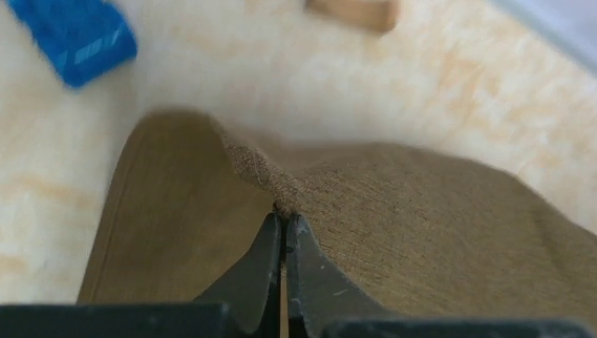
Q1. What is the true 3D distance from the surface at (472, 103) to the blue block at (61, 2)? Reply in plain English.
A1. Measured point to point, the surface at (472, 103) and the blue block at (61, 2) are 0.360 meters apart.

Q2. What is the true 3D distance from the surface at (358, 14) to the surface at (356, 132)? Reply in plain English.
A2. Measured point to point, the surface at (358, 14) and the surface at (356, 132) are 0.101 meters apart.

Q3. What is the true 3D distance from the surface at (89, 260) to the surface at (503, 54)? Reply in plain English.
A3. Measured point to point, the surface at (89, 260) and the surface at (503, 54) are 0.424 meters apart.

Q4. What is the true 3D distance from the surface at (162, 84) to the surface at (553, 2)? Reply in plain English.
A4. Measured point to point, the surface at (162, 84) and the surface at (553, 2) are 0.402 meters apart.

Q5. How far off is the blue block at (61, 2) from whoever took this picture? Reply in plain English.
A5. Relative to the camera, the blue block at (61, 2) sits at a depth of 0.271 meters.

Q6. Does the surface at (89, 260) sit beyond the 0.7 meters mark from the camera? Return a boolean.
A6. false

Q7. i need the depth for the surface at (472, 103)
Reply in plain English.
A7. The surface at (472, 103) sits 0.443 meters from the camera.

